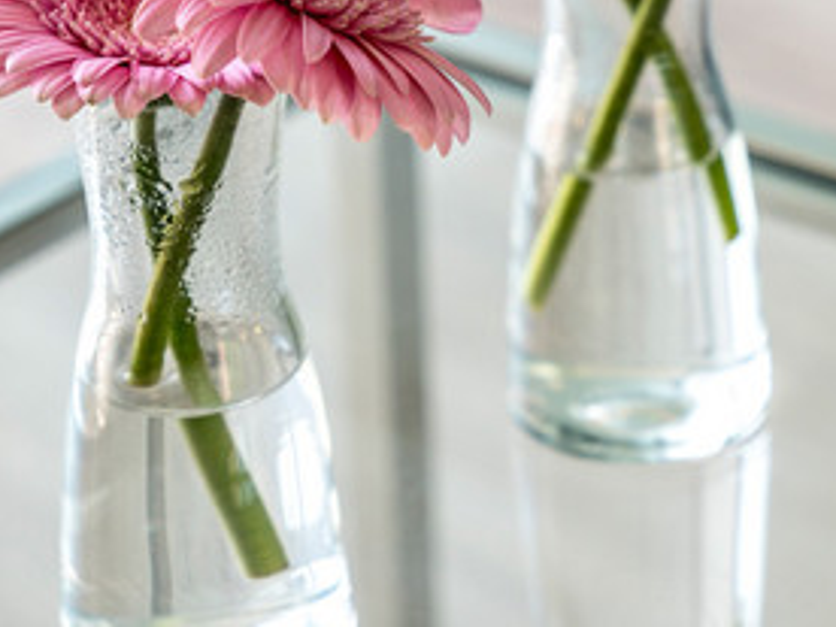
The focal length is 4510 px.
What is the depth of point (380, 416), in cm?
120.2
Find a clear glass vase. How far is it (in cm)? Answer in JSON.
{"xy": [631, 189], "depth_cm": 112.2}
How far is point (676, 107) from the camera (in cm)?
111.8
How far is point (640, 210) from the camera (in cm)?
112.4
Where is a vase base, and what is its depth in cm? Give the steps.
Position in the image: (640, 410)
Opposite edges: (513, 410), (767, 407)
Size in the image = √((767 − 513)² + (410 − 407)²) = 254 px
Real size ≈ 6.5 cm
Distance = focal length × real size ÷ size in the image = 4510 × 6.5 ÷ 254 = 115.4 cm
